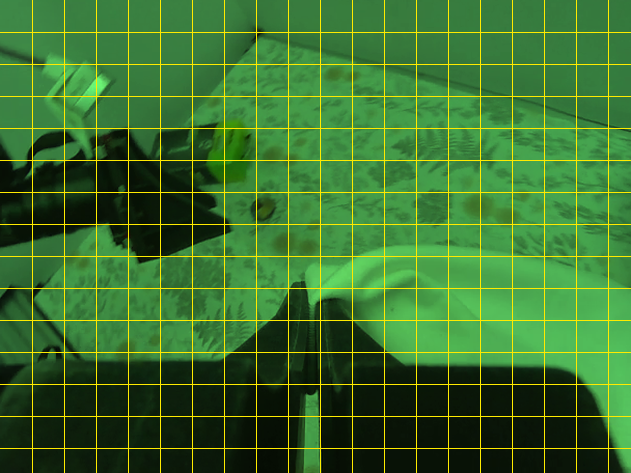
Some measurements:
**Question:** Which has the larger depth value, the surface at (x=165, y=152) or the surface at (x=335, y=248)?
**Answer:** surface at (x=165, y=152)

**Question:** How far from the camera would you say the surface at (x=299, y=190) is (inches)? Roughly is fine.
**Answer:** 26

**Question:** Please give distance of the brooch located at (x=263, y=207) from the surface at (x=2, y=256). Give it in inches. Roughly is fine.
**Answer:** 20

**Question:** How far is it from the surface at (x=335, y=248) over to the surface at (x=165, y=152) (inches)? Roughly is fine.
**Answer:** 15

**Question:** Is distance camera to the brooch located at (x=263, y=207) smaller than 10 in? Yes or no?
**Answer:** No

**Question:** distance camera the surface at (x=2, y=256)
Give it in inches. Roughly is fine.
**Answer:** 29

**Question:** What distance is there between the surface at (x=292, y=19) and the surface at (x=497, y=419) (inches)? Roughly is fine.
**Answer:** 36

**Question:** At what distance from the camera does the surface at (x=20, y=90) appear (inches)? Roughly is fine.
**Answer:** 26

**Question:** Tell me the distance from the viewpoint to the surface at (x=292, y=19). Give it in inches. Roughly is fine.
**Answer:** 32

